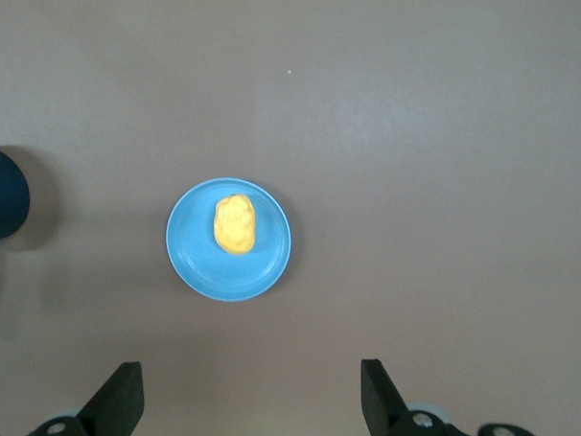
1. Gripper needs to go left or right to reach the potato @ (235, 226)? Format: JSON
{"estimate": "left"}
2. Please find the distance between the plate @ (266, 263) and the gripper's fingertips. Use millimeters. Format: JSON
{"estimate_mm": 434}
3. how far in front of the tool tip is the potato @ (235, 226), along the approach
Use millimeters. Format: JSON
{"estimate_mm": 385}
